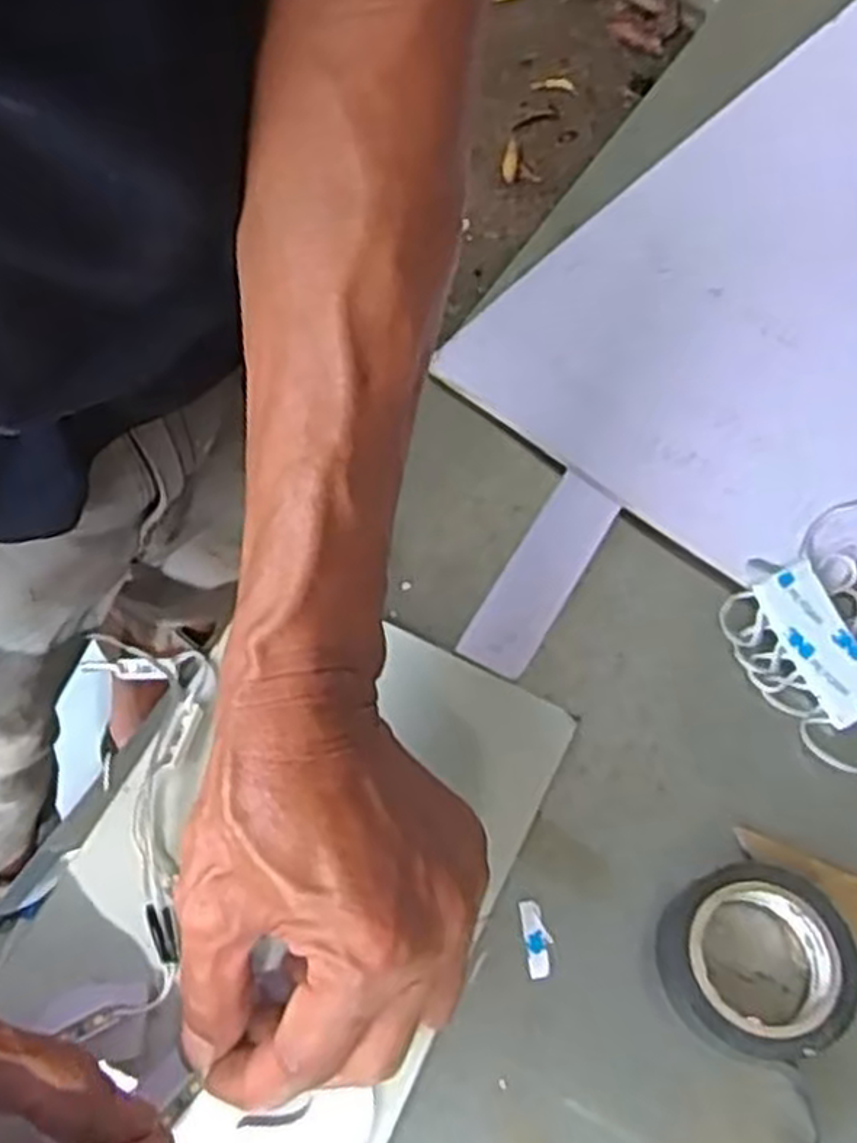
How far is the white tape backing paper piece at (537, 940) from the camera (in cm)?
36.2
